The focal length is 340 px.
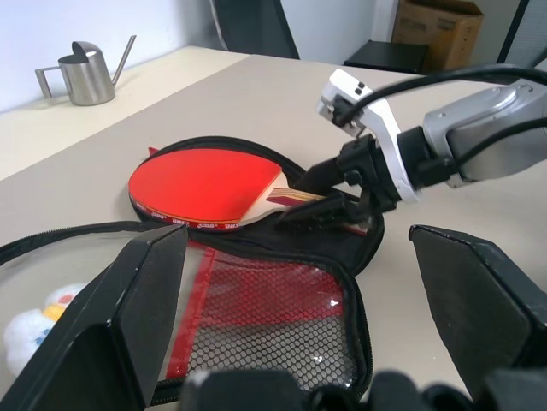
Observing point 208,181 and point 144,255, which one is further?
point 208,181

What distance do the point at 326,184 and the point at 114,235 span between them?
0.658 feet

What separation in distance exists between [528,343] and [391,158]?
0.19 metres

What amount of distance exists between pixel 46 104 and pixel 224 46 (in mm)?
445

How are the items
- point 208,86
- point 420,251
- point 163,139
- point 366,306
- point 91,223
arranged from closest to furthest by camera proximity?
point 420,251
point 366,306
point 91,223
point 163,139
point 208,86

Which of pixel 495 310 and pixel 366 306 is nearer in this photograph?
pixel 495 310

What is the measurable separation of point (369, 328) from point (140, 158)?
0.33 meters

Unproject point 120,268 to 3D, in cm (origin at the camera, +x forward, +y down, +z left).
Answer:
(6.9, 1.2, 3.1)

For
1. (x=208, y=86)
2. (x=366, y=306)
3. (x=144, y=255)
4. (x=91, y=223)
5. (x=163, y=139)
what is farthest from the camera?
(x=208, y=86)

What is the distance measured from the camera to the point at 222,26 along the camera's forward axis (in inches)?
32.72

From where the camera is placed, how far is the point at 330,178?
313 mm

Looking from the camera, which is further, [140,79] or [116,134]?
[140,79]

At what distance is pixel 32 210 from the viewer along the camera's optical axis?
344mm

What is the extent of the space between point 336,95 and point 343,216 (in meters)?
0.09

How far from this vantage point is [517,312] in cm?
6.2

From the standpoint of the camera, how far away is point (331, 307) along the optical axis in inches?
9.64

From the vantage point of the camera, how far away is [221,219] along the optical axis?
12.06 inches

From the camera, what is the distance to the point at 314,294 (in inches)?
9.89

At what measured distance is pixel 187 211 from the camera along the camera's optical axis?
0.32 m

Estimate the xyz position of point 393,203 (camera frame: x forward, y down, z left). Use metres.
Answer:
(0.265, -0.004, -0.094)

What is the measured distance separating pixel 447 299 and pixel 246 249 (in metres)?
0.20

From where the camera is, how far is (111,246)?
0.986 ft

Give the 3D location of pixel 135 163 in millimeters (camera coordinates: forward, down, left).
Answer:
(414, -54, 168)
